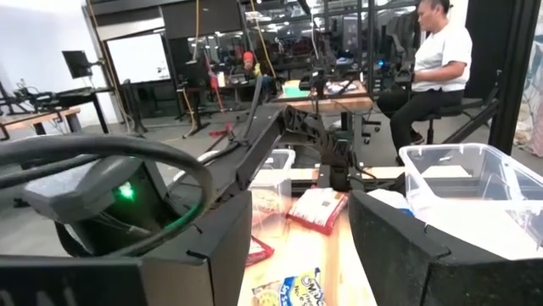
how wide is the red-and-white packet seen at column 317, row 207, more than 0.2 metres?
(A) Yes (B) No
B
Is it the blue-and-yellow packet seen at column 294, row 291 or the red-and-white packet seen at column 317, row 207 that's farther from the camera?
(A) the blue-and-yellow packet (B) the red-and-white packet
B
